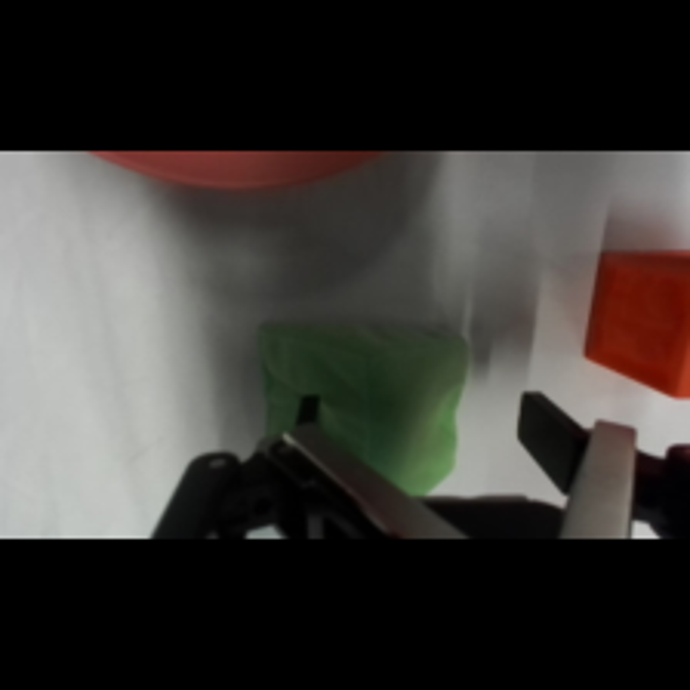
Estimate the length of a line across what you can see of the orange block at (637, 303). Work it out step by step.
Physical span: about 5.8 cm
Opposite edges: (637, 254), (637, 380)
Span in pixels = 380 - 254 = 126 px
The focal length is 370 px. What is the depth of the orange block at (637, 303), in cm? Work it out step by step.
Distance from the camera = focal length * physical span / span in pixels = 370 * 5.8 / 126 = 17.0 cm
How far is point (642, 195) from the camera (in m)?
0.175
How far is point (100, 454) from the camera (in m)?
0.185
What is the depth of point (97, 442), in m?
0.184
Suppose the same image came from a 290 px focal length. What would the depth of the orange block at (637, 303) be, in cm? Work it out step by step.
Distance from the camera = focal length * physical span / span in pixels = 290 * 5.8 / 126 = 13.3 cm
